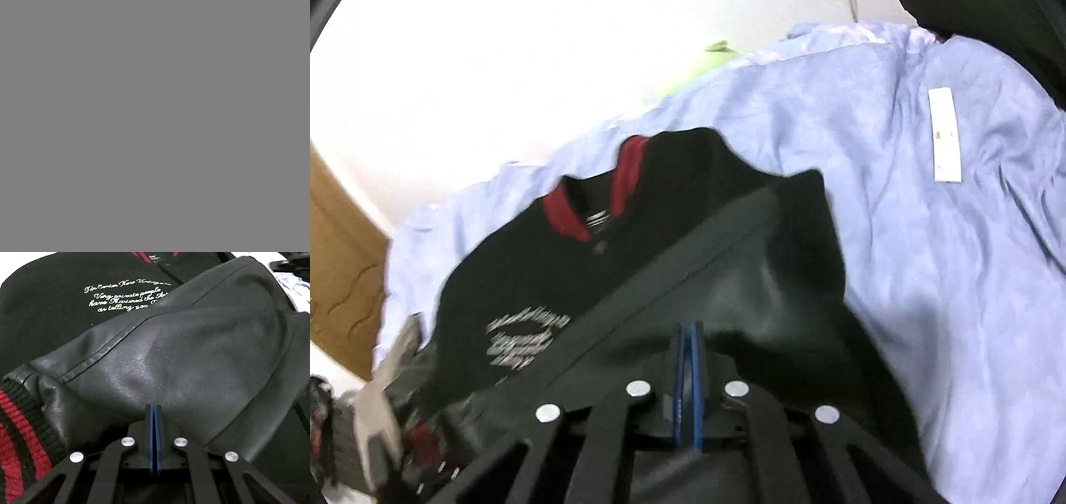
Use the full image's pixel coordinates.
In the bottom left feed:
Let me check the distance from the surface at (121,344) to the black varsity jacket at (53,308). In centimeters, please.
9.9 cm
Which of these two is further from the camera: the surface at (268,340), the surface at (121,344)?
the surface at (268,340)
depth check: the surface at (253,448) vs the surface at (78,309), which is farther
the surface at (78,309)
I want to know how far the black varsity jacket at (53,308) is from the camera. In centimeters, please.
14.2 cm
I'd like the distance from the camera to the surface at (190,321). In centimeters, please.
14.1 cm
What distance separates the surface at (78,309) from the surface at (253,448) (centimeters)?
22.6 cm
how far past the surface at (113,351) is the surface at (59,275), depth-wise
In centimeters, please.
3.9 cm
